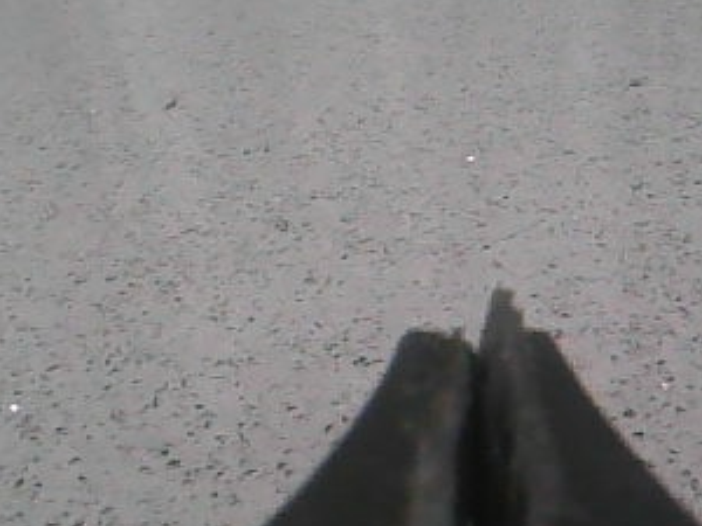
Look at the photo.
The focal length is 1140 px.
**What is the distance between the camera and the spot at pixel 476,330? Give it in inches. A rough figure will do.**
11 inches

**depth of the spot at pixel 398,368
Give it in inches. A rough figure will do.**
4 inches

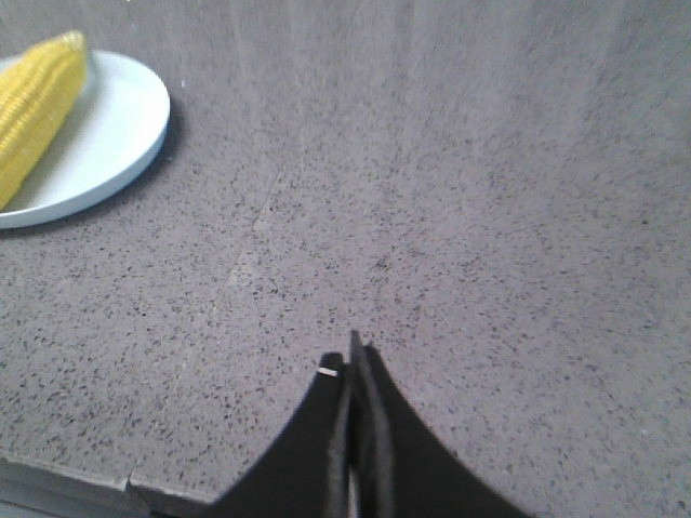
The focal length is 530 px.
**What is the distance between the camera and the spot at pixel 284,344? Give it in inches. A rough figure will do.**
11 inches

**depth of the spot at pixel 635,435
Give it in inches. A rough figure will do.**
10 inches

